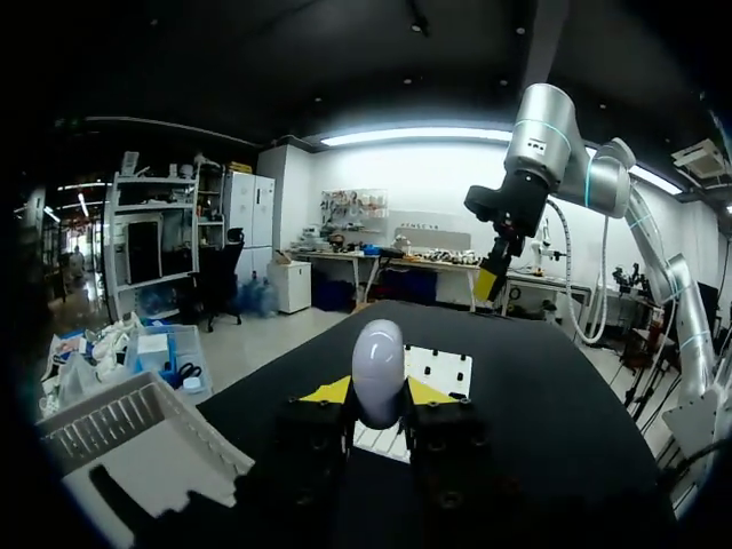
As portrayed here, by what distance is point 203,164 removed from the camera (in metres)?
2.161

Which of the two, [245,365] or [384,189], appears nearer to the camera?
[245,365]

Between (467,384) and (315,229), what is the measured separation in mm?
3695

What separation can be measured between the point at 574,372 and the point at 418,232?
3.022 metres

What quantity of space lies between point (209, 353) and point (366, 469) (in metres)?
2.147

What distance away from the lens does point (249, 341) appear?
2.041 metres

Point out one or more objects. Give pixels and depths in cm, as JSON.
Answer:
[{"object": "case", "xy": [380, 367], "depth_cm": 9.7}]

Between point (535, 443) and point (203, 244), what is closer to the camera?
point (535, 443)

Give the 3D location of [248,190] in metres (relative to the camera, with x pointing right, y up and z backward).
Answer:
(-1.871, 1.361, -2.795)

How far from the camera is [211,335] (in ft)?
6.610

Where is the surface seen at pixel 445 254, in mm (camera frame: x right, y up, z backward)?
(784, 421, -2948)

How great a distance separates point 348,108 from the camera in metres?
2.800

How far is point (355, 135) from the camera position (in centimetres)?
288.1

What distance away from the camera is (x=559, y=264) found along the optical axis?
2494 mm

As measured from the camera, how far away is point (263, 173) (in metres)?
3.397

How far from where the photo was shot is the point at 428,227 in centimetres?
321.7

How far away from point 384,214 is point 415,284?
1150 mm

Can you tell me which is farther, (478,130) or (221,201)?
(221,201)
